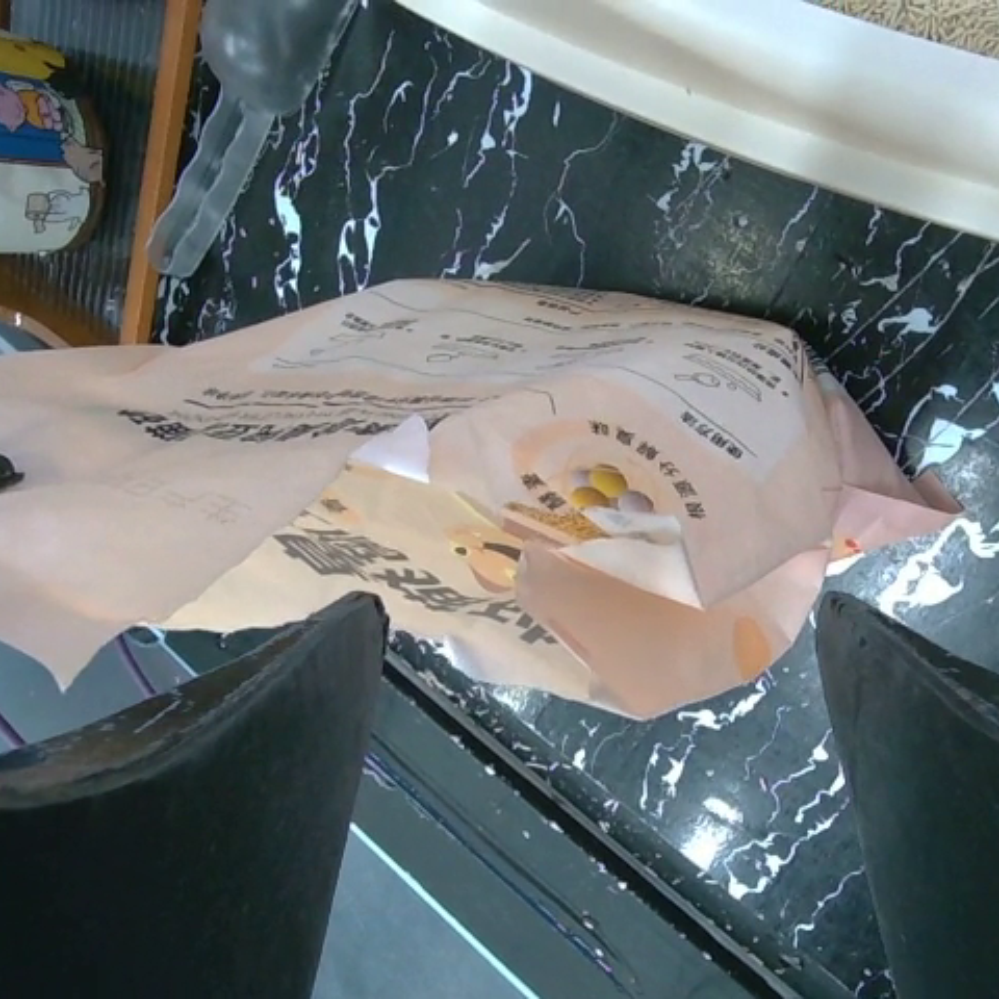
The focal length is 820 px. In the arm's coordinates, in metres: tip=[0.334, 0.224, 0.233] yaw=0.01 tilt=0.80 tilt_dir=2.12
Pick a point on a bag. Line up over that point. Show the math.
Bag: at (590, 490)
Going straight down, the gripper lands at: (701, 555)
Gap right in the picture ~ -0.024 m
Gap up in the picture ~ 0.015 m
Picture right, in the arm's axes = (cos(yaw), sin(yaw)) = (cos(0.01), sin(0.01)) = (1.000, 0.010)
Picture up, in the arm's axes = (-sin(yaw), cos(yaw)) = (-0.010, 1.000)
Move = gap right * picture right + gap up * picture up = -0.024 * (1.000, 0.010) + 0.015 * (-0.010, 1.000) = (-0.024, 0.015) m
Target = tip + move = (0.334, 0.224) + (-0.024, 0.015) = (0.310, 0.239) m
Length of the move = sqrt((-0.024)**2 + 0.015**2) = 0.028 m
Lined up already (within 0.02 m)? 0.028 >= 0.02, so no
